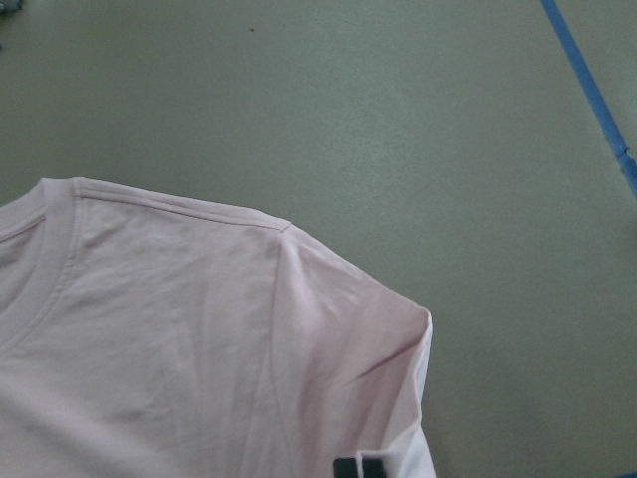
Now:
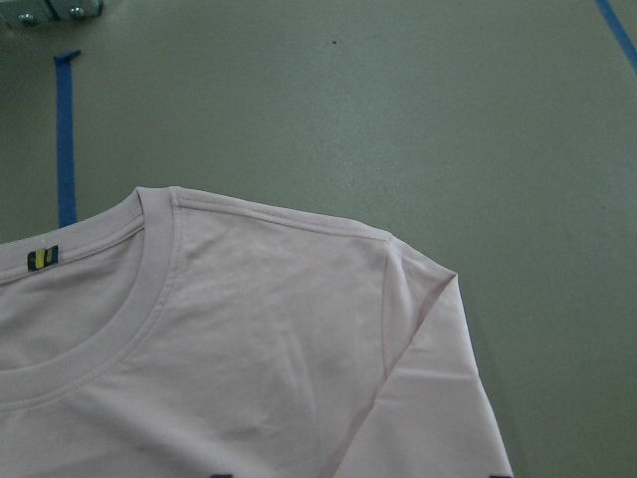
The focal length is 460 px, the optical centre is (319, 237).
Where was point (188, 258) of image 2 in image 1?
[86, 247]
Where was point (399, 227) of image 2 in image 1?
[299, 216]
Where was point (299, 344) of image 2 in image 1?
[188, 330]
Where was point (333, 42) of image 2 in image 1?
[251, 29]
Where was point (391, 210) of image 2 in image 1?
[293, 199]
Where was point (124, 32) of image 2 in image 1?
[43, 24]
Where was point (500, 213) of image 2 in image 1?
[401, 201]
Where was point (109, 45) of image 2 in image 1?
[28, 37]
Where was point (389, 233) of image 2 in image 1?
[288, 222]
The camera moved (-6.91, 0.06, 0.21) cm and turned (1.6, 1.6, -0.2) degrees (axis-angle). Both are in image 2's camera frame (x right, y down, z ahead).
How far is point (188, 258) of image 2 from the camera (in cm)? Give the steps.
In image 1: (86, 247)
Lens distortion: small
Corrected for the turn = (86, 247) rotated by (-1.6, -1.6, 0.2) degrees = (69, 259)
Disparity in x = 69 - 188 = -119 px
Pixels from centre = 69 - 319 = -250 px
Depth = (focal length * move right - pixels from centre * move ahead) / disparity = (460 * (-6.91) - (-250) * 0.21) / (-119) = (-3178.6 - (-52.5)) / (-119) = -3126.1 / (-119) = 26.3 cm
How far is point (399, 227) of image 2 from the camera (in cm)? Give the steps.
In image 1: (299, 216)
Lens distortion: small
Corrected for the turn = (299, 216) rotated by (-1.6, -1.6, 0.2) degrees = (286, 229)
Disparity in x = 286 - 399 = -113 px
Pixels from centre = 286 - 319 = -33 px
Depth = (focal length * move right - pixels from centre * move ahead) / disparity = (460 * (-6.91) - (-33) * 0.21) / (-113) = (-3178.6 - (-6.93)) / (-113) = -3171.67 / (-113) = 28.1 cm
